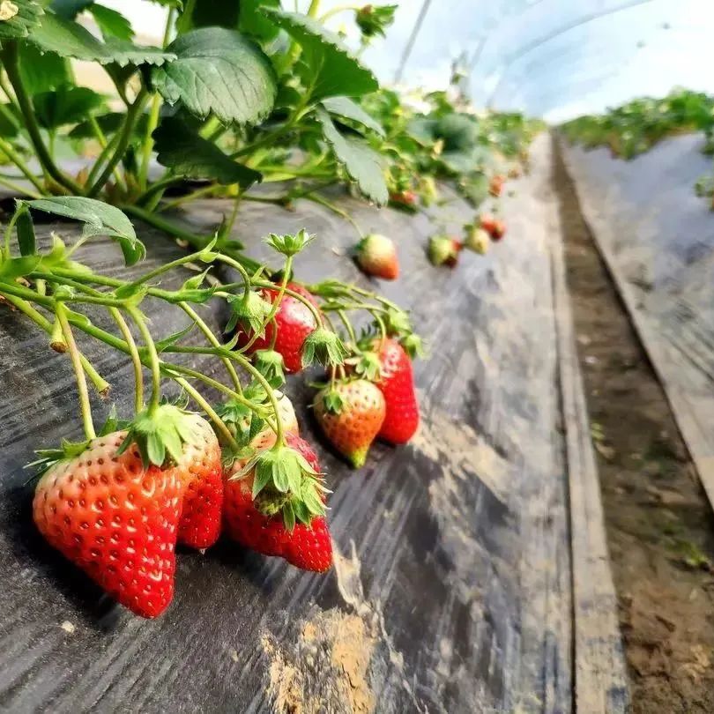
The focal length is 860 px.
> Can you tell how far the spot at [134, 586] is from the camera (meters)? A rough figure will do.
~0.21 m
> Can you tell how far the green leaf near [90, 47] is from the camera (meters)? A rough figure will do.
~0.30 m
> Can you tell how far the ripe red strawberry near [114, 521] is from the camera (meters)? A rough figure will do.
~0.21 m
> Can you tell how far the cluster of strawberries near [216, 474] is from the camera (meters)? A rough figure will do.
~0.23 m
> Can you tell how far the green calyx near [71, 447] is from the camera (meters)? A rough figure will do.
~0.22 m
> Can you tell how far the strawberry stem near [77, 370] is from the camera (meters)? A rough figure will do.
~0.22 m
